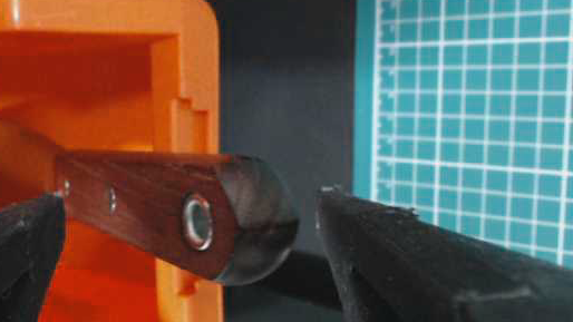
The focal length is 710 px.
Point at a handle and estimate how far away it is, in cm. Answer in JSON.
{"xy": [214, 214], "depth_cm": 13.4}
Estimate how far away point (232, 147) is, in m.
0.379
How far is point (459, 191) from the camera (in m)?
0.295
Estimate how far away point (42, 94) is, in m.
0.273
